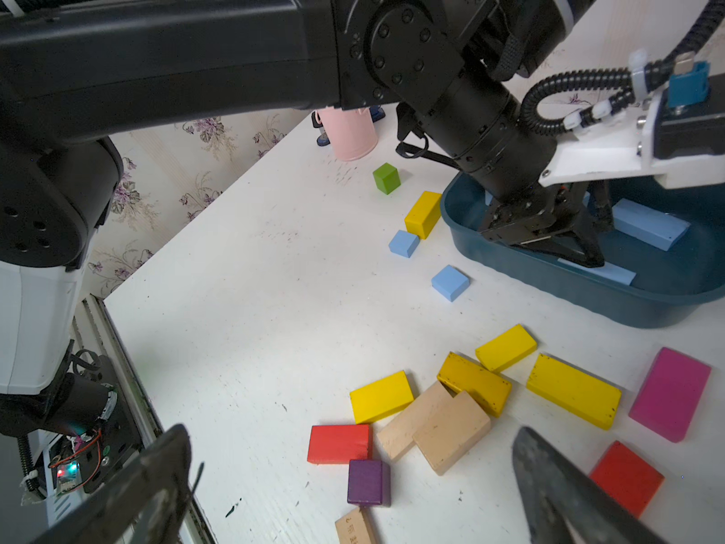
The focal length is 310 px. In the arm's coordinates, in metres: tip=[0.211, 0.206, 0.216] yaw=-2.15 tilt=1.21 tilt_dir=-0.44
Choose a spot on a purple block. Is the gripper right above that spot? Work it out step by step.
Purple block: pixel (367, 471)
Where the gripper would land: (440, 514)
Error right in the picture ≈ -0.052 m
Error up in the picture ≈ 0.025 m
Picture right, in the arm's axes = (cos(yaw), sin(yaw)) = (cos(-2.15), sin(-2.15)) = (-0.547, -0.837)
Picture up, in the arm's axes = (-sin(yaw), cos(yaw)) = (0.837, -0.547)
Move = error right × picture right + error up × picture up = -0.052 × (-0.547, -0.837) + 0.025 × (0.837, -0.547) = (0.049, 0.030) m
Goal = tip + move = (0.211, 0.206) + (0.049, 0.030) = (0.260, 0.236) m
Length of the move = √(0.049² + 0.030²) = 0.057 m
Lined up (within 0.02 m)? 0.057 ≥ 0.02, so no
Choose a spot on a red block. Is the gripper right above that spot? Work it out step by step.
Red block: pixel (630, 480)
Where the gripper would land: (440, 514)
Error right in the picture ≈ 0.134 m
Error up in the picture ≈ 0.015 m
Picture right, in the arm's axes = (cos(yaw), sin(yaw)) = (cos(-2.15), sin(-2.15)) = (-0.547, -0.837)
Picture up, in the arm's axes = (-sin(yaw), cos(yaw)) = (0.837, -0.547)
Move = error right × picture right + error up × picture up = 0.134 × (-0.547, -0.837) + 0.015 × (0.837, -0.547) = (-0.061, -0.120) m
Goal = tip + move = (0.211, 0.206) + (-0.061, -0.120) = (0.150, 0.086) m
Length of the move = √((-0.061)² + (-0.120)²) = 0.135 m
Lined up (within 0.02 m)? 0.135 ≥ 0.02, so no
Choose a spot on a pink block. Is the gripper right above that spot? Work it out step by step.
Pink block: pixel (666, 403)
Where the gripper would land: (440, 514)
Error right in the picture ≈ 0.179 m
Error up in the picture ≈ 0.059 m
Picture right, in the arm's axes = (cos(yaw), sin(yaw)) = (cos(-2.15), sin(-2.15)) = (-0.547, -0.837)
Picture up, in the arm's axes = (-sin(yaw), cos(yaw)) = (0.837, -0.547)
Move = error right × picture right + error up × picture up = 0.179 × (-0.547, -0.837) + 0.059 × (0.837, -0.547) = (-0.049, -0.182) m
Goal = tip + move = (0.211, 0.206) + (-0.049, -0.182) = (0.162, 0.024) m
Length of the move = √((-0.049)² + (-0.182)²) = 0.188 m
Lined up (within 0.02 m)? 0.188 ≥ 0.02, so no
